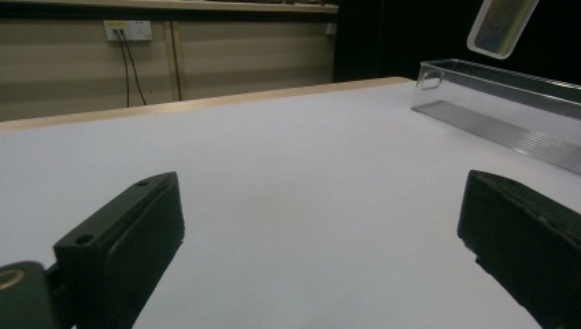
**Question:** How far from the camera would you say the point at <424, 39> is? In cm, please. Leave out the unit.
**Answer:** 120.9

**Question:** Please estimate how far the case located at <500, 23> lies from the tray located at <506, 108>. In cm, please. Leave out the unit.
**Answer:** 10.0

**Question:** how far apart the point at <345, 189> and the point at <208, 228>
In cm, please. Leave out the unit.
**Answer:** 12.8

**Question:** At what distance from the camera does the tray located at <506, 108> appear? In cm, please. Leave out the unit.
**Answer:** 36.6

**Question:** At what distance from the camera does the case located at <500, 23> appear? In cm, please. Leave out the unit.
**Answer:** 33.8

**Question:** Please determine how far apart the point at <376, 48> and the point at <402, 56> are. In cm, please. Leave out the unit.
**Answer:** 21.3

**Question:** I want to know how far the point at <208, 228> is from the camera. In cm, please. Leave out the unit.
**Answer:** 22.5

